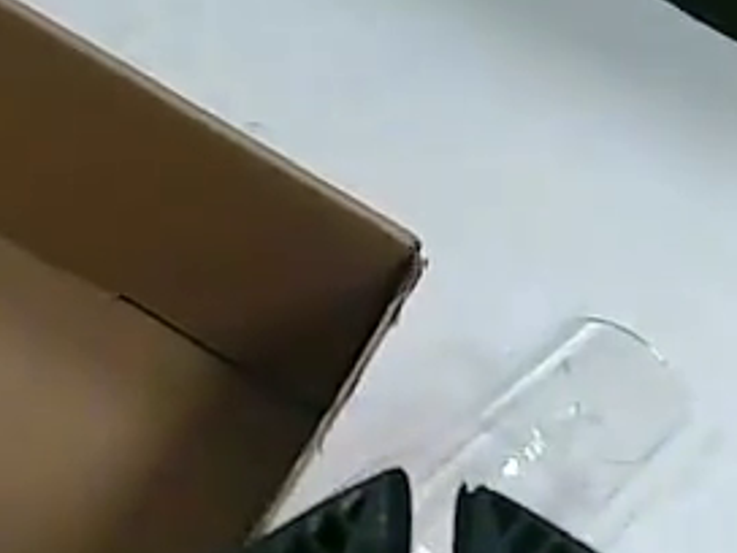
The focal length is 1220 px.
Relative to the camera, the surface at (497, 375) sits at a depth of 27.7 centimetres.
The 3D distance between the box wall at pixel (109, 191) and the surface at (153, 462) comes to 5.1 centimetres.
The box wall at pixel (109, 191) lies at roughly 23.5 centimetres from the camera.
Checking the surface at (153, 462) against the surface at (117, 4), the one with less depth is the surface at (153, 462).
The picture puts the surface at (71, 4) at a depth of 31.7 centimetres.
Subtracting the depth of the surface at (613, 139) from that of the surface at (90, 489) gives -13.6 centimetres.
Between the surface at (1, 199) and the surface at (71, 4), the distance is 8.7 centimetres.
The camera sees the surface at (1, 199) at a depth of 24.8 centimetres.
